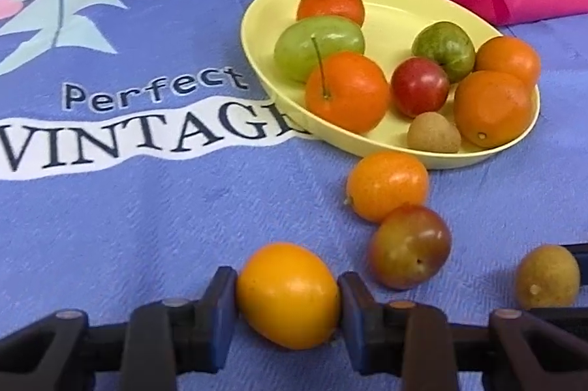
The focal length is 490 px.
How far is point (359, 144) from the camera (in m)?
0.22
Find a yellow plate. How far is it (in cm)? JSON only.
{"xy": [270, 8], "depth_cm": 29.6}
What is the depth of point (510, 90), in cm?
22.8
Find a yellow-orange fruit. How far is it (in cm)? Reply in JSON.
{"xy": [288, 295], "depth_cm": 13.6}
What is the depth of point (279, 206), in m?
0.20
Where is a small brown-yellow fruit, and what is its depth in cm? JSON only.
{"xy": [546, 277], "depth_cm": 15.3}
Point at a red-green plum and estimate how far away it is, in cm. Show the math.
Position in the image: (409, 246)
Edge pixels: (383, 285), (434, 211)
Apparent size = √((434 - 383)² + (285 - 211)²) = 90 px
True size ≈ 3.3 cm
Depth = focal length · true size / apparent size = 490 · 3.3 / 90 = 18.0 cm
